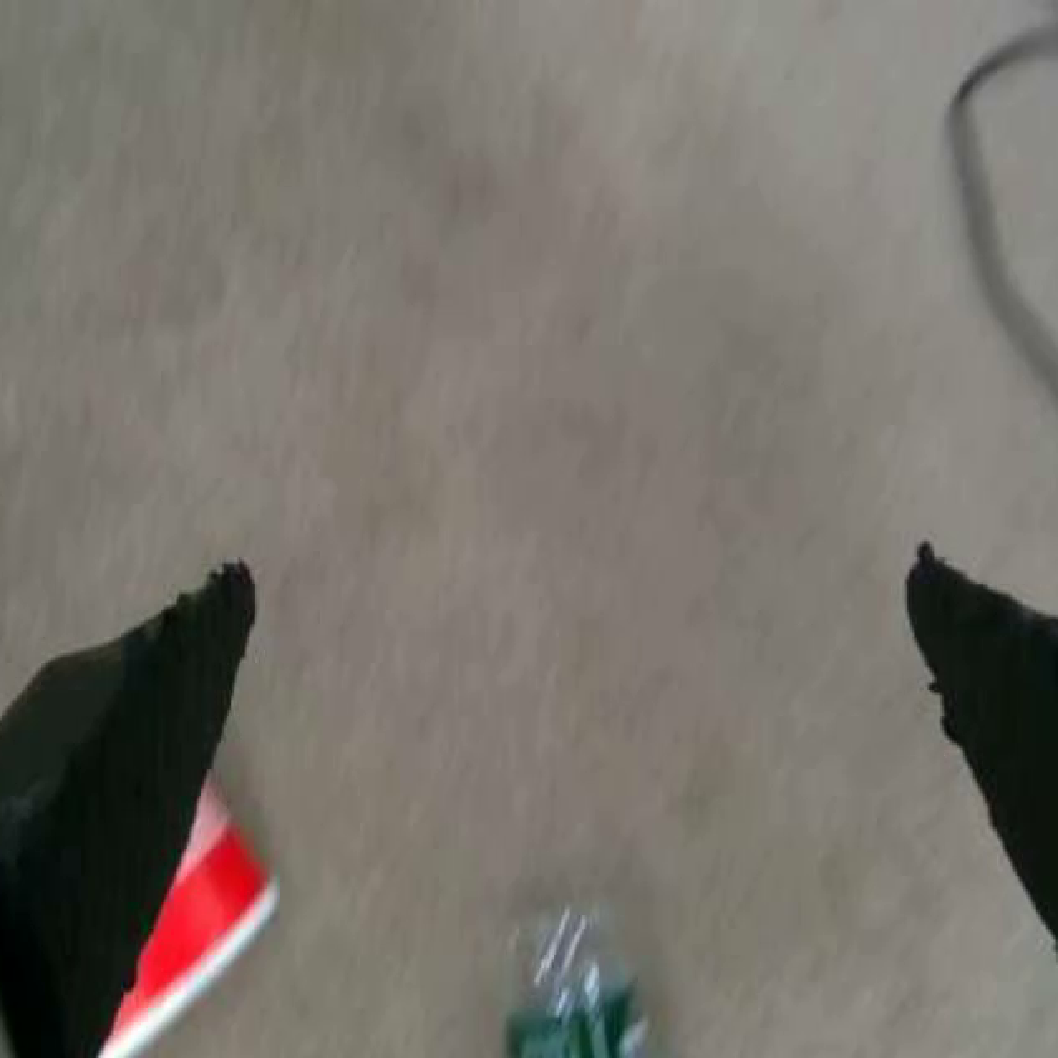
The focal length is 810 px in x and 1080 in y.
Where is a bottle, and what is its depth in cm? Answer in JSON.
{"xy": [577, 1037], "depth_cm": 30.8}
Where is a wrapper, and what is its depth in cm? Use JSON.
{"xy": [196, 919], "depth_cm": 32.8}
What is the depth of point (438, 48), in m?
0.498
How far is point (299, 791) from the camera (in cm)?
36.9
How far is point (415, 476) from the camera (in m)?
0.421
